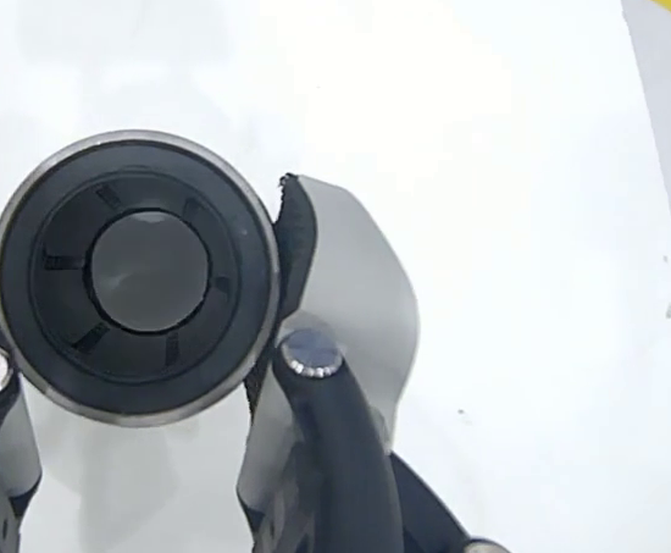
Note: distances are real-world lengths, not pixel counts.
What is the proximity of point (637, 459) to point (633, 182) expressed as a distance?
0.083 meters

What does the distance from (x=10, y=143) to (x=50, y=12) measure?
4.1 centimetres

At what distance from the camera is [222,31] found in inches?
6.42

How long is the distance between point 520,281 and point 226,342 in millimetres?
117

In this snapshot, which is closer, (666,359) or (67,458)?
(67,458)

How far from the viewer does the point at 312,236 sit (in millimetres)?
101

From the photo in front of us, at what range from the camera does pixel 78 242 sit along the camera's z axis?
3.75 inches

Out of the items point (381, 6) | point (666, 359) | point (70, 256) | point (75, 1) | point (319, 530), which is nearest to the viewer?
point (319, 530)

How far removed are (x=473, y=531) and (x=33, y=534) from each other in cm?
13.2

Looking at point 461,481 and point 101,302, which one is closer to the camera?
point 101,302

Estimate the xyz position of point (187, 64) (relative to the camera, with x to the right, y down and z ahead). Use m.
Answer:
(-0.042, -0.062, 0.161)

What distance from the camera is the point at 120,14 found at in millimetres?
155

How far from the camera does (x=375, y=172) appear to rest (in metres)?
0.178

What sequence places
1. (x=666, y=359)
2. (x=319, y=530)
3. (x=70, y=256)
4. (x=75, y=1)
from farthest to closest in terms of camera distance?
(x=666, y=359) → (x=75, y=1) → (x=70, y=256) → (x=319, y=530)

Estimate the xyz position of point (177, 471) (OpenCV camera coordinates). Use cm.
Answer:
(-4.7, 5.8, 17.1)

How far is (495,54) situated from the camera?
0.184 m

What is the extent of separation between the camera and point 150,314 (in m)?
0.099

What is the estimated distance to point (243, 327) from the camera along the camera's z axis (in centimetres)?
9.9

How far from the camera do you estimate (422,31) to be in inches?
7.01

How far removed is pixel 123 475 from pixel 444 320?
10.5cm

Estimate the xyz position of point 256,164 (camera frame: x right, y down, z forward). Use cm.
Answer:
(-2.3, -3.2, 16.9)

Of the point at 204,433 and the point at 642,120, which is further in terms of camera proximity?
the point at 642,120

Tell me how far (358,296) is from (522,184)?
10.8 cm
